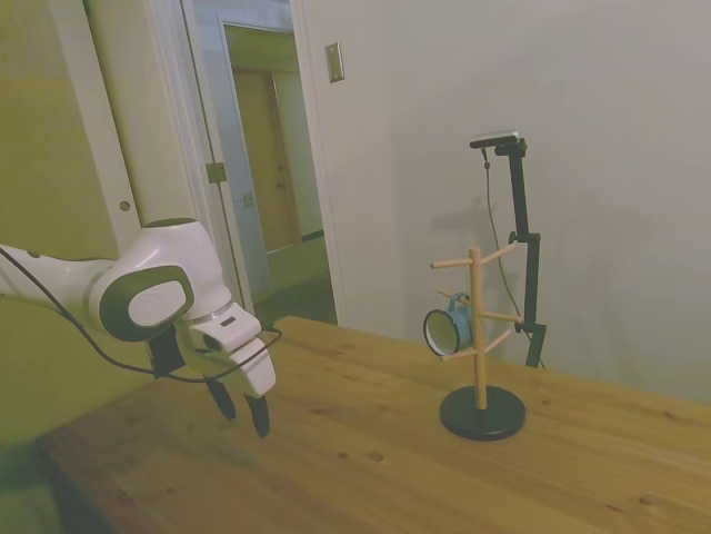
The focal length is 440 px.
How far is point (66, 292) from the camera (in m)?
0.558
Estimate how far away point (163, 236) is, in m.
0.552
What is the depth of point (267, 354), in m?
0.607
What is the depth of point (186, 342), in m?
0.615
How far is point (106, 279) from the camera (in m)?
0.515
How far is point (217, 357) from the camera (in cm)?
63.9
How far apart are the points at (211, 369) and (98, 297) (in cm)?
21.3
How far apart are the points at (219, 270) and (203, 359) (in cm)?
15.6
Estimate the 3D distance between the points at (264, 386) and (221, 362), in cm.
8.1
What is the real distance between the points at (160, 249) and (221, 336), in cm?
13.6
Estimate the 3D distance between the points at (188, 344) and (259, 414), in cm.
15.1
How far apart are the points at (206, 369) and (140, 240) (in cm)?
23.2
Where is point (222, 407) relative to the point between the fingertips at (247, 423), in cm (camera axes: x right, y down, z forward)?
-4.3, -2.2, 1.0
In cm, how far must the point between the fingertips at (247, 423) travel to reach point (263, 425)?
5.2
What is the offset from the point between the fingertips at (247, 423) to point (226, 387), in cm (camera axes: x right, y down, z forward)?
-3.8, -5.4, 1.2
